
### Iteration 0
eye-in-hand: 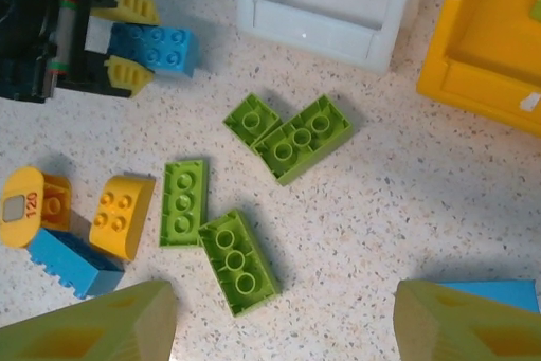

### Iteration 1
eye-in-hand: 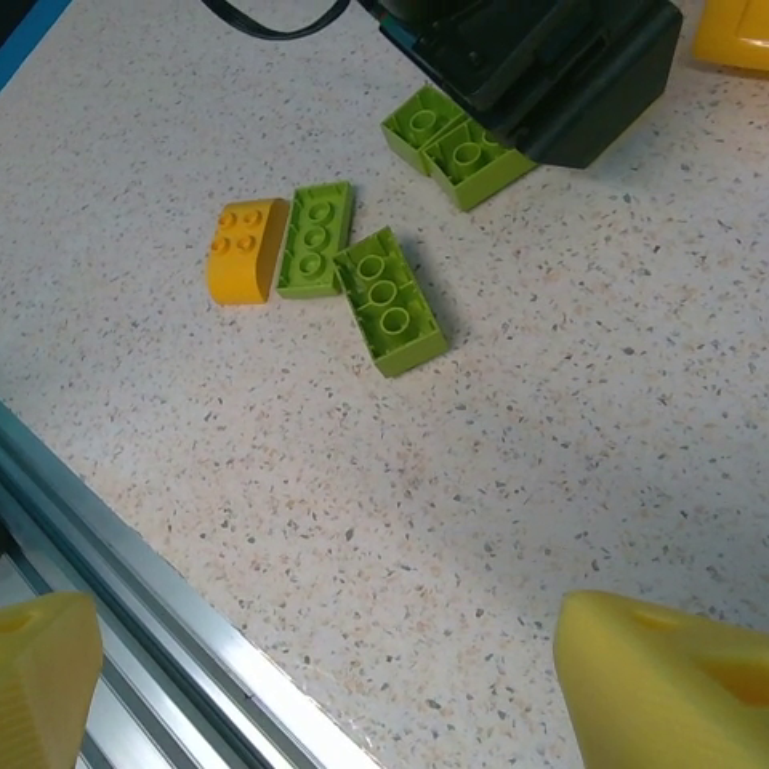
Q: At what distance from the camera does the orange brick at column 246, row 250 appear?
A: 33 centimetres
